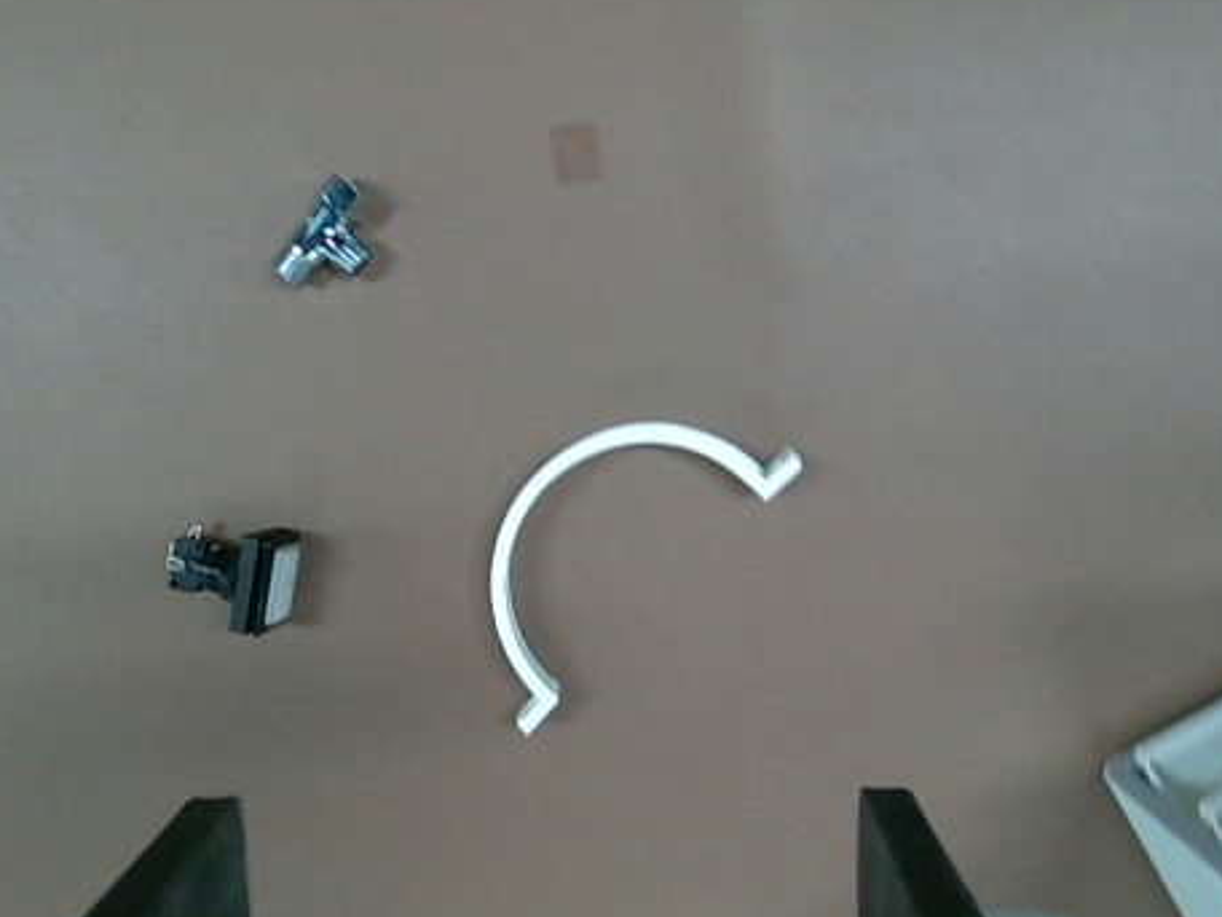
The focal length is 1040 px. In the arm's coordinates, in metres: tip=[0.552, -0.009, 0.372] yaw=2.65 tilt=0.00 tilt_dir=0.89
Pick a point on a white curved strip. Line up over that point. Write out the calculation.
White curved strip: pixel (765, 478)
Where the gripper would land: (603, 476)
Error right in the image ≈ 0.082 m
Error up in the image ≈ 0.000 m
Image right, in the arm's axes = (cos(yaw), sin(yaw)) = (cos(2.65), sin(2.65)) = (-0.882, 0.472)
Image up, in the arm's axes = (-sin(yaw), cos(yaw)) = (-0.472, -0.882)
Move = error right · image right + error up · image up = 0.082 · (-0.882, 0.472) + 0.000 · (-0.472, -0.882) = (-0.072, 0.039) m
New position = tip + move = (0.552, -0.009) + (-0.072, 0.039) = (0.480, 0.030) m
Distance to move = √((-0.072)² + 0.039²) = 0.082 m
Lined up to begin with (within 0.02 m)? 0.082 ≥ 0.02, so no
